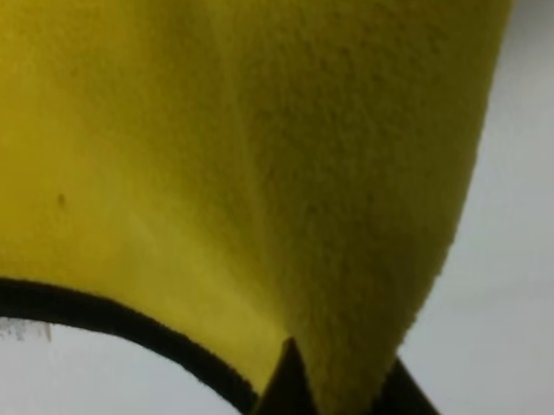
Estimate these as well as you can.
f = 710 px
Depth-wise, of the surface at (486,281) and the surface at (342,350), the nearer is the surface at (342,350).
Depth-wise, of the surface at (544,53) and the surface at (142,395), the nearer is the surface at (544,53).
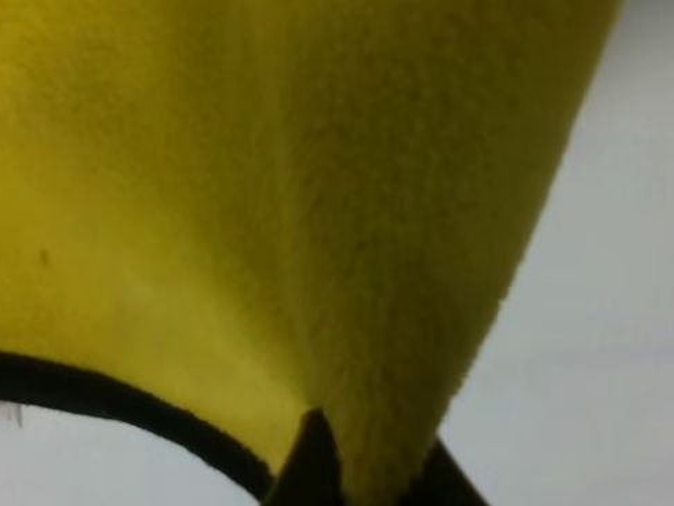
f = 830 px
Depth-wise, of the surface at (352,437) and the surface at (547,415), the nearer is the surface at (352,437).
